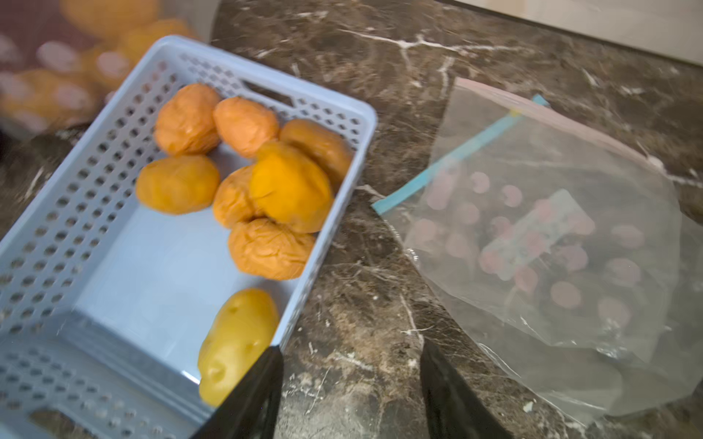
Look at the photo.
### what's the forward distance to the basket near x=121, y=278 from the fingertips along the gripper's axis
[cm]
15.5 centimeters.

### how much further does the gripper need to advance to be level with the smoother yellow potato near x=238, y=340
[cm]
8.0 centimeters.

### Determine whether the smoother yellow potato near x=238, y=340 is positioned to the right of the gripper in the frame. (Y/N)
N.

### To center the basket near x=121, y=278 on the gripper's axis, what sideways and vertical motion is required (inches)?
10.3 inches to the left, 3.6 inches down.

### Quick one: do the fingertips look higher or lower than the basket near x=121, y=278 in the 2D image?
Lower.

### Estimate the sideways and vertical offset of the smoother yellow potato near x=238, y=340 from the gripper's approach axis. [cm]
9.7 centimeters to the left, 9.3 centimeters down.

